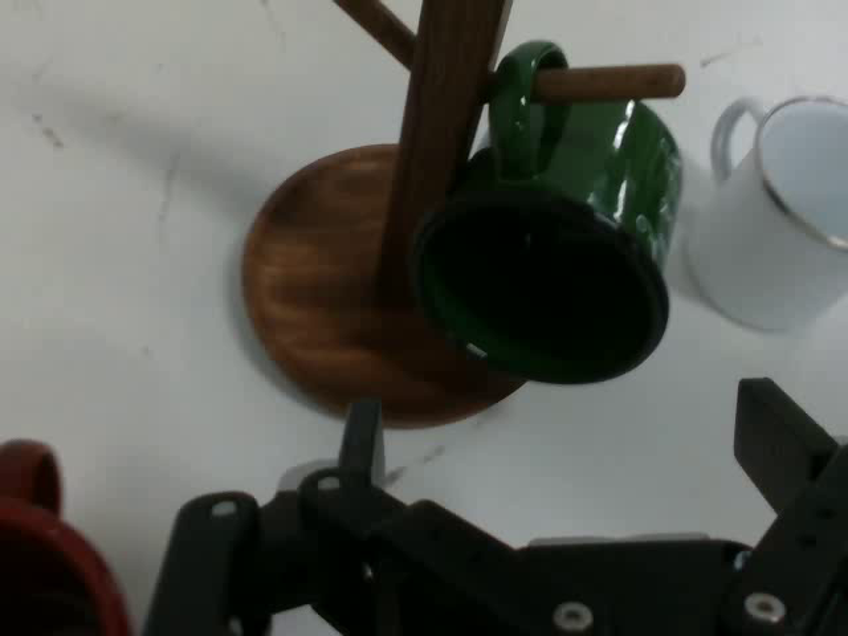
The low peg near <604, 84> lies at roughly 23.8 centimeters from the camera.
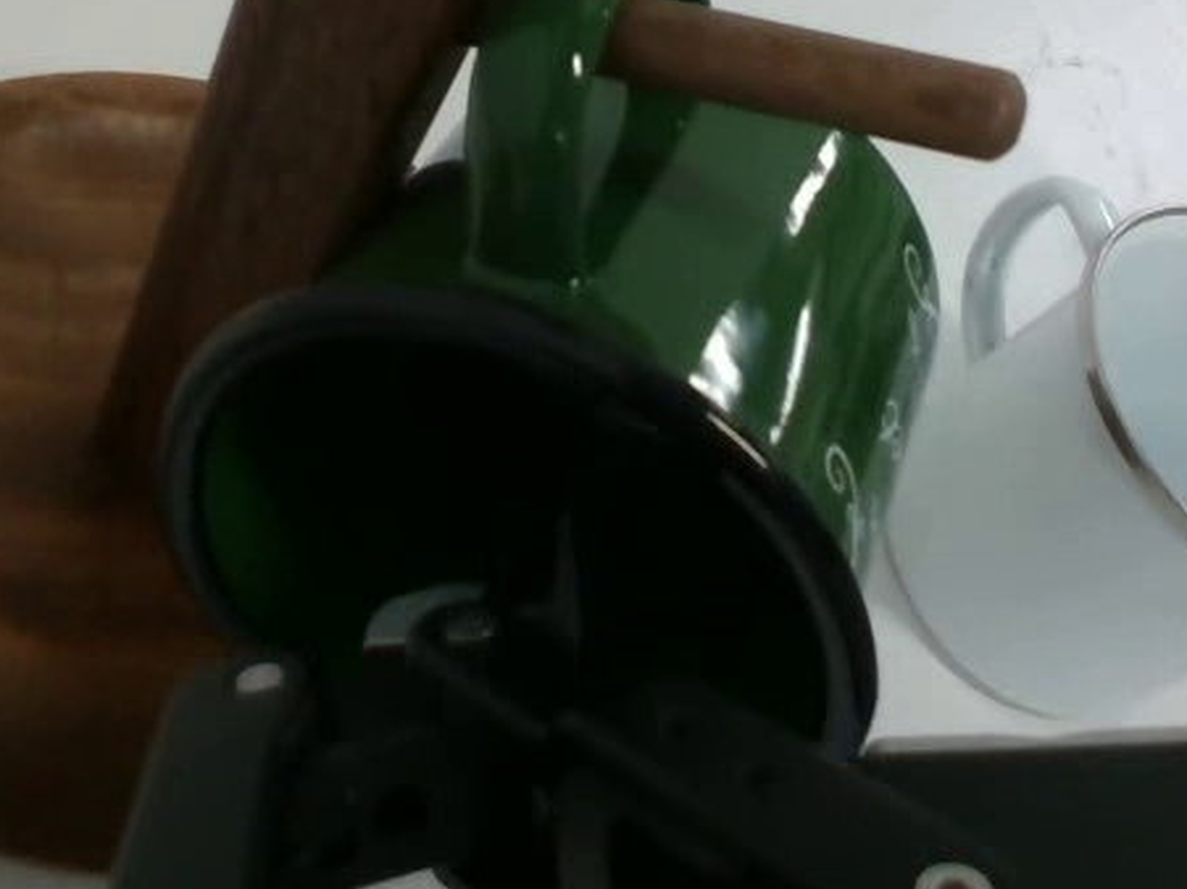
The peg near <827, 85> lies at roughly 16.3 centimeters from the camera.
